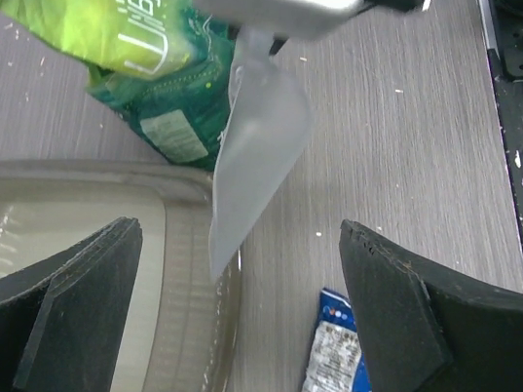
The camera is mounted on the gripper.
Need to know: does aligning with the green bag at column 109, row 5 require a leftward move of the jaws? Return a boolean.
true
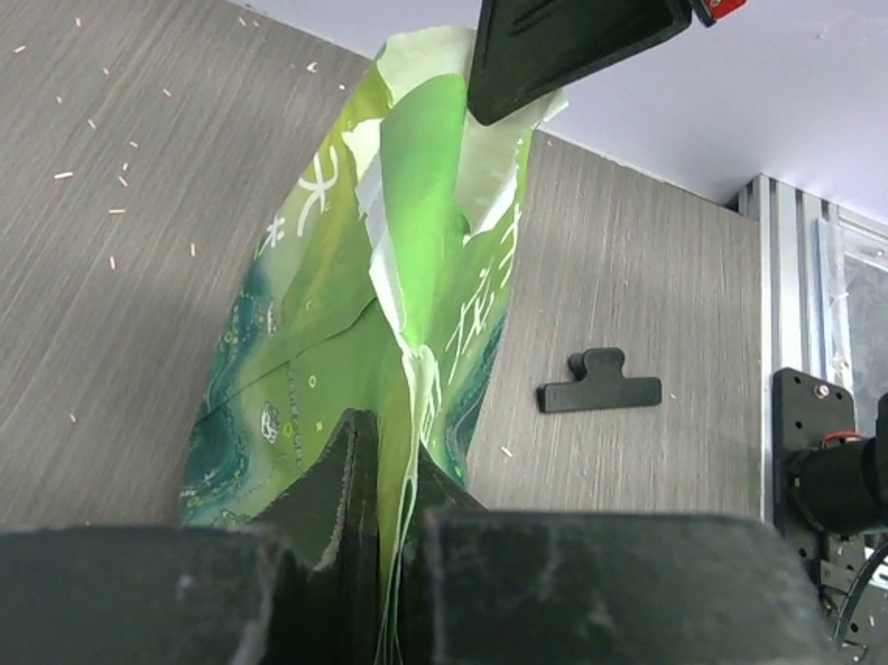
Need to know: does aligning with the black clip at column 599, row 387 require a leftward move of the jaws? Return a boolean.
false
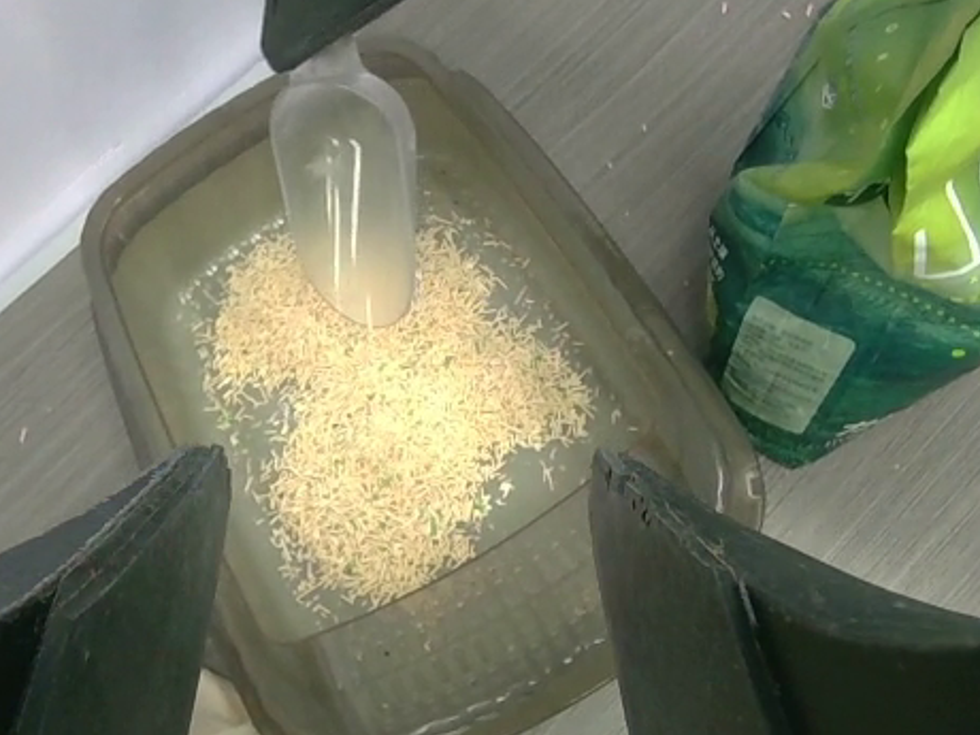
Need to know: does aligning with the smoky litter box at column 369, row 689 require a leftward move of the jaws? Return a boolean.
true
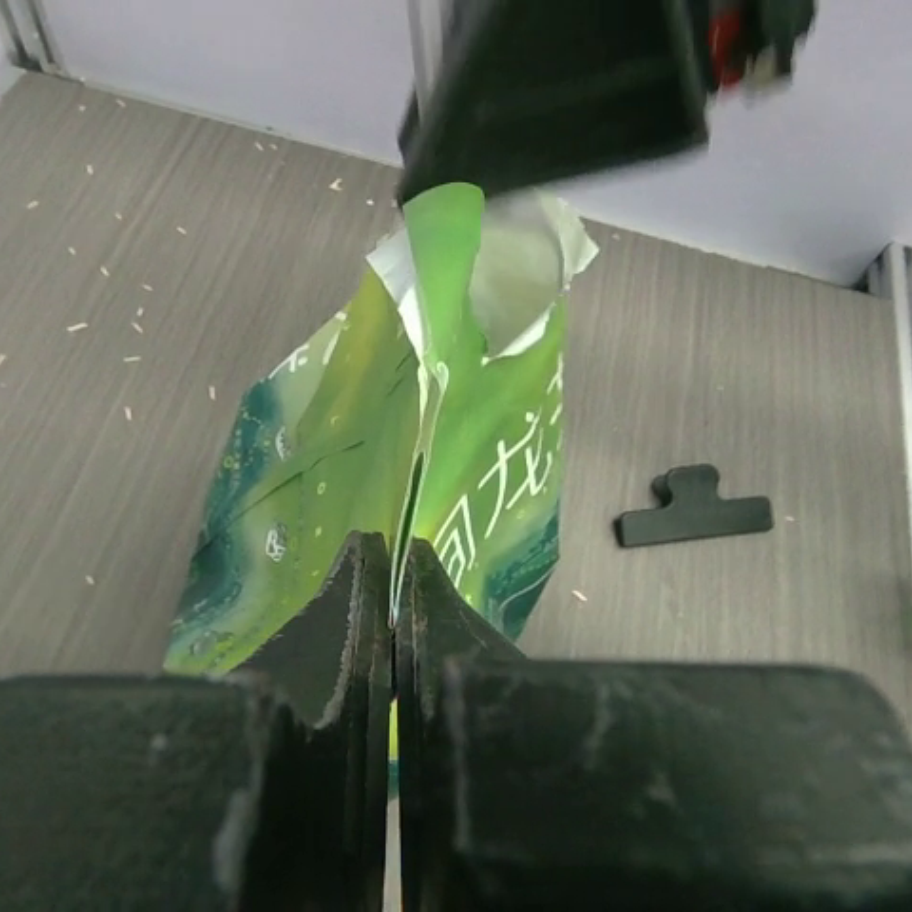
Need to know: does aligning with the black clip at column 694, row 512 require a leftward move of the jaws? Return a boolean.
false
